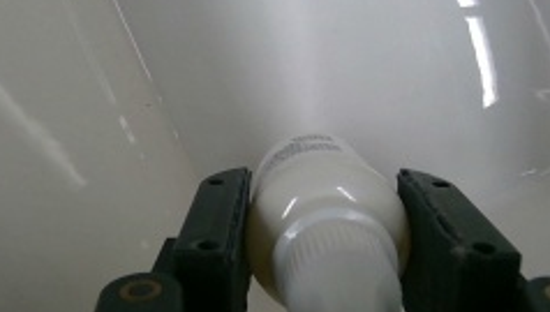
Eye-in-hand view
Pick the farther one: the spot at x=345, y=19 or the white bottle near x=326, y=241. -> The spot at x=345, y=19.
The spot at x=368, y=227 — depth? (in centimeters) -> 8.3cm.
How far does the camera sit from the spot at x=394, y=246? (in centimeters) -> 8.5cm.
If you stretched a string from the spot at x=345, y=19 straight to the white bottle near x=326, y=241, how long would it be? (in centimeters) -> 10.8cm.
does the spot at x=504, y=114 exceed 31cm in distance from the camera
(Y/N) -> N.
